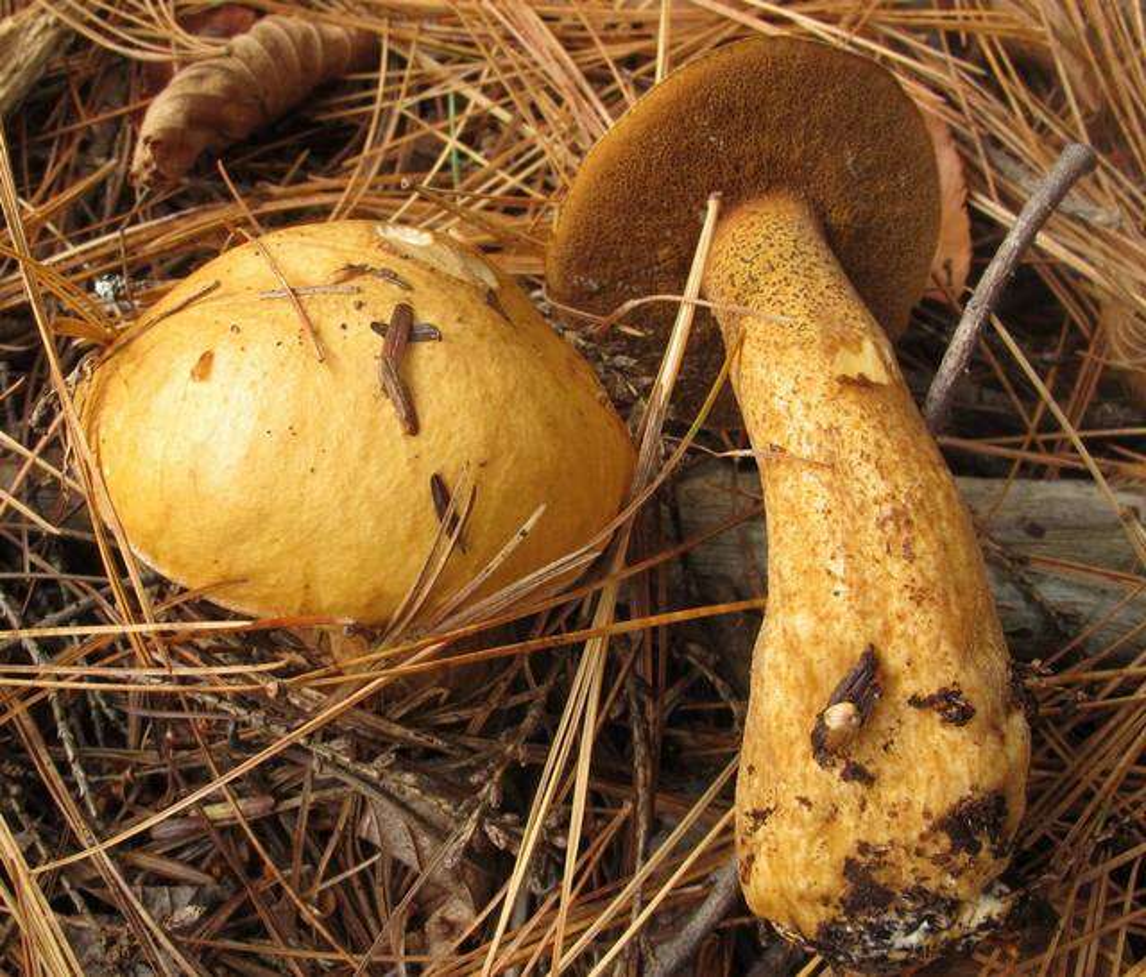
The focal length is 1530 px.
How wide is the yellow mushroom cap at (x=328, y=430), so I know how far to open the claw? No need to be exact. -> Around 6 centimeters.
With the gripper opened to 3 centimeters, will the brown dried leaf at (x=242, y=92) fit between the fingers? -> Yes.
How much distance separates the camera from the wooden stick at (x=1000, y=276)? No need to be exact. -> Around 20 centimeters.
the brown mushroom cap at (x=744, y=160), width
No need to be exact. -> Around 5 centimeters.
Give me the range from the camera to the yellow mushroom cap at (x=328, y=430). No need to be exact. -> Around 18 centimeters.
